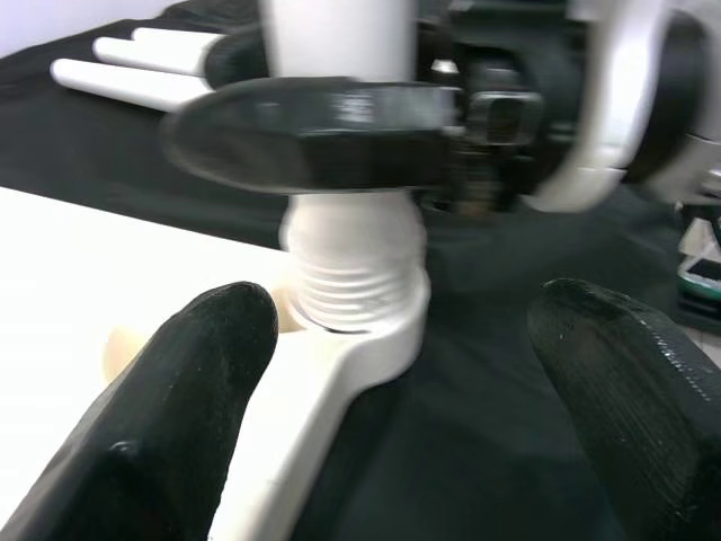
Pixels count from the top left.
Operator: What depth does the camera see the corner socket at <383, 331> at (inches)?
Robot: 6.7
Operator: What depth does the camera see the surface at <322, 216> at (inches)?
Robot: 5.7
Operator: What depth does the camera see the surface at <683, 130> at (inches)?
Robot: 4.3
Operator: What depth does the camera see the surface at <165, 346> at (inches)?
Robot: 2.6
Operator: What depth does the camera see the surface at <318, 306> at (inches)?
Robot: 6.7
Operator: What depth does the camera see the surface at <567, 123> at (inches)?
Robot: 4.1
